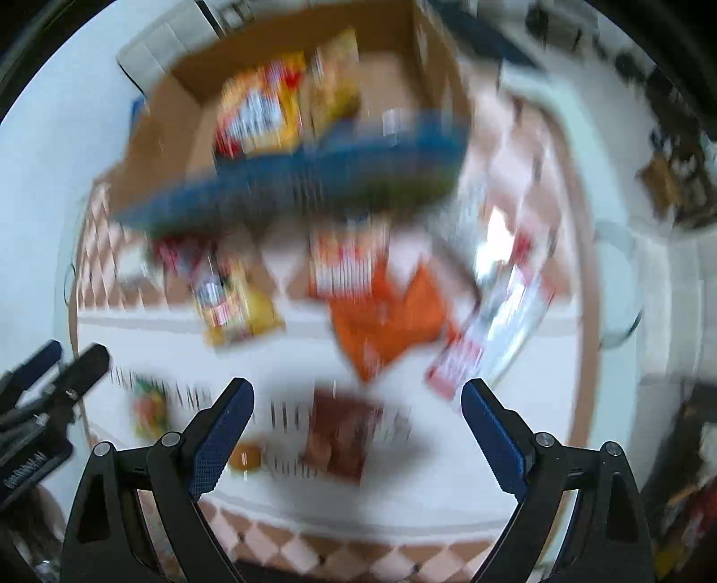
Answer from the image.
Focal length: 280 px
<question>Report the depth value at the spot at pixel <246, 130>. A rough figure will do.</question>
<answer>24 centimeters.</answer>
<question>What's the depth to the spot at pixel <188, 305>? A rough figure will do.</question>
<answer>28 centimeters.</answer>
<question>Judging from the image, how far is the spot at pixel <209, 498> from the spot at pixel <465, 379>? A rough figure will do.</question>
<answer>37 centimeters.</answer>
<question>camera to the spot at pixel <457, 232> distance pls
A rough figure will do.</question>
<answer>24 centimeters.</answer>
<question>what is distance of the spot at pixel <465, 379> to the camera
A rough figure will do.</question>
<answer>23 centimeters.</answer>
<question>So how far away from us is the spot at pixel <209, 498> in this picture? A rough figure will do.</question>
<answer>28 centimeters.</answer>
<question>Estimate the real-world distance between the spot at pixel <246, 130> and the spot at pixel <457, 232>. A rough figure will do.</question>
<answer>25 centimeters.</answer>
